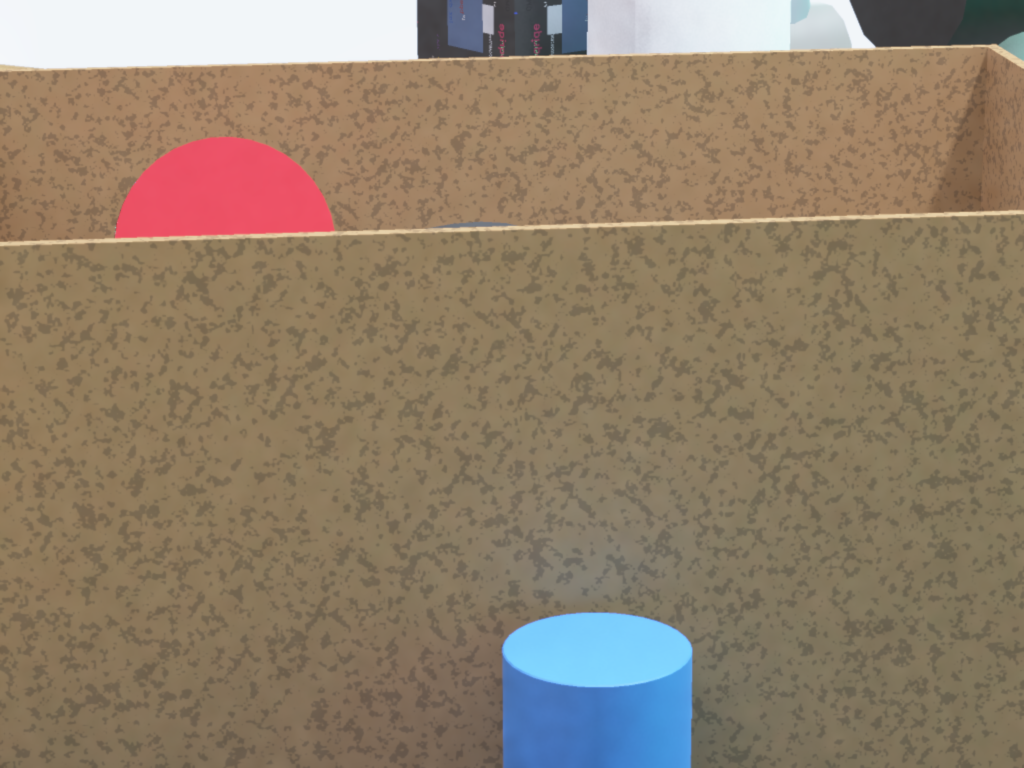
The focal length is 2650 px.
What distance separates the surface at [602, 329] from the camera? (Unit: m)
Answer:
0.704
What distance separates the surface at [437, 477] from the camera? (Unit: m)
Answer:
0.711
What distance separates the surface at [428, 483] from the camera? (Unit: m)
Answer:
0.711
What distance separates the surface at [985, 445] from the camera? (Unit: m)
Answer:
0.725
